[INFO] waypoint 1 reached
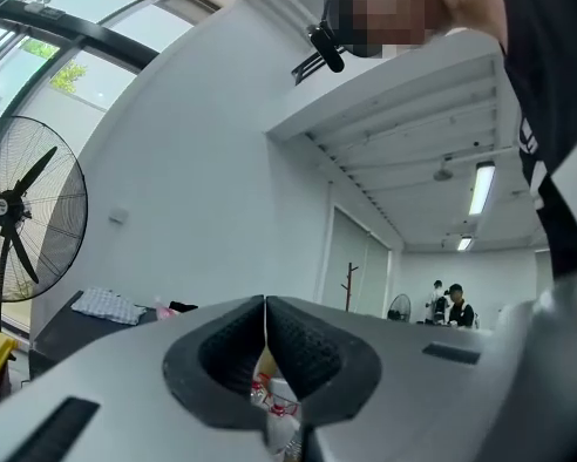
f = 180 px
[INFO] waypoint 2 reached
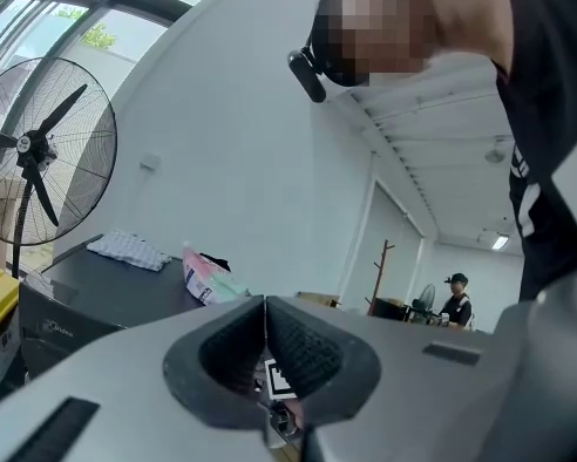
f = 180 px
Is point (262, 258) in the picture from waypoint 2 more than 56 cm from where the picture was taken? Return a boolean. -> True
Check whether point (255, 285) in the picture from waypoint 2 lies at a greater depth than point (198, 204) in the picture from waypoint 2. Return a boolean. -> True
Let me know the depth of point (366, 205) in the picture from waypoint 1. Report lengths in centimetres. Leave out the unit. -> 322
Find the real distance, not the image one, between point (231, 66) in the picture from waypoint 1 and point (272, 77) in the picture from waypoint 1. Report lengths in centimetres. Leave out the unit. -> 60
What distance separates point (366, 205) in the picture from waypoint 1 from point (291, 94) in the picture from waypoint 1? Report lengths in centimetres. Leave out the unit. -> 241
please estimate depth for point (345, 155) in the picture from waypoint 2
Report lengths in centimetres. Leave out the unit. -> 181
